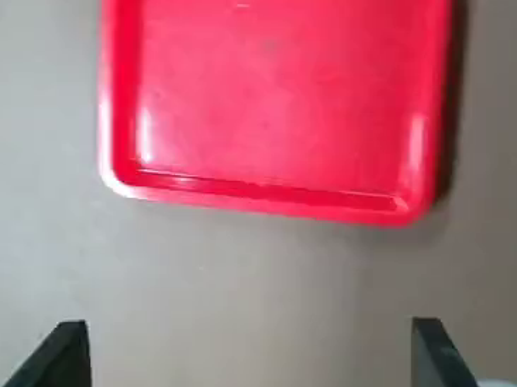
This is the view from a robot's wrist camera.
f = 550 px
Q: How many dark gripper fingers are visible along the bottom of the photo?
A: Two
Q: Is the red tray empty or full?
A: Empty
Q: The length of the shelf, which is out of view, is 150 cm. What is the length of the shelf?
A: The length of the shelf is 150 cm.
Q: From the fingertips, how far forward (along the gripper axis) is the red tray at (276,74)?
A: 40.1 centimeters
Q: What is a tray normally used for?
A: Holding or carrying items
